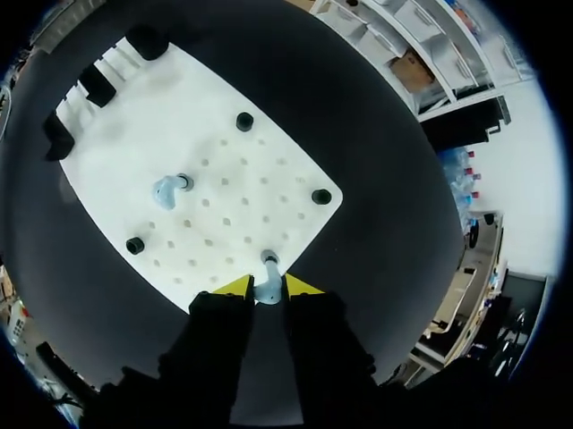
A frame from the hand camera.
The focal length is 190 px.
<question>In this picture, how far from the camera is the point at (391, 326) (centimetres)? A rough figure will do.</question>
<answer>The depth is 19 cm.</answer>
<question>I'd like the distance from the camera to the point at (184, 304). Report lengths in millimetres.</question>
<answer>Its depth is about 123 mm.</answer>
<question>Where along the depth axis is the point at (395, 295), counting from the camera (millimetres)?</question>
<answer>It's roughly 189 mm from the lens.</answer>
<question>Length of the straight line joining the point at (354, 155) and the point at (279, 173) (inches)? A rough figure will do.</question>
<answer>About 3 in apart.</answer>
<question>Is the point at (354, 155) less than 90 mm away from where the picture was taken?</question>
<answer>no</answer>
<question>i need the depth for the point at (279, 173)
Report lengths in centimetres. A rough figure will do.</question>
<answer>Around 14 cm.</answer>
